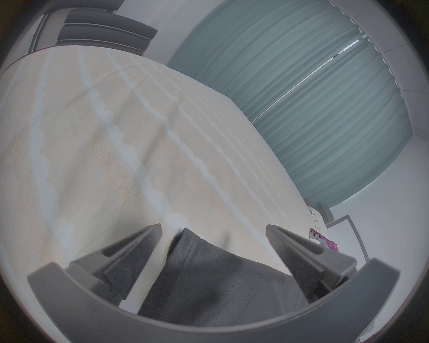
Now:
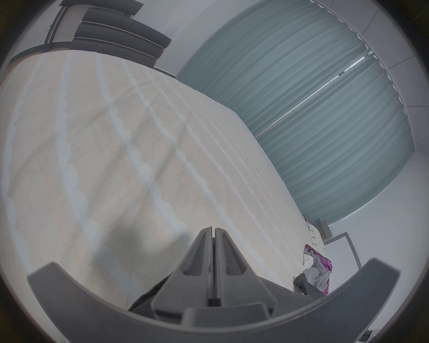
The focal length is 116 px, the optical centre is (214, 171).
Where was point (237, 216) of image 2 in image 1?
[243, 202]
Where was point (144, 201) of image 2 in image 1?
[128, 191]
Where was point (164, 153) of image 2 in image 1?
[153, 133]
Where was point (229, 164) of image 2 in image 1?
[228, 147]
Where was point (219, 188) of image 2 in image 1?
[221, 172]
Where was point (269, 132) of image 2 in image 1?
[265, 117]
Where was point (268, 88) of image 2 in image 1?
[262, 72]
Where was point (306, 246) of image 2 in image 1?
[311, 230]
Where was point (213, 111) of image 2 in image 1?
[207, 95]
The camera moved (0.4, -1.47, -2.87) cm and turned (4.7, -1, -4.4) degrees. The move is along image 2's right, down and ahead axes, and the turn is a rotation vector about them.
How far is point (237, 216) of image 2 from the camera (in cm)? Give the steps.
In image 1: (243, 202)
Lens distortion: small
Corrected for the turn = (243, 202) rotated by (-4.7, 1, 4.4) degrees = (243, 215)
Parallax in x = 243 − 237 = 6 px, too small to triangulate
Depth by eye ≈ 21.9 cm
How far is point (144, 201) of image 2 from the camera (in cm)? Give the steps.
In image 1: (128, 191)
Lens distortion: too large to triangulate
Depth by eye ≈ 11.1 cm
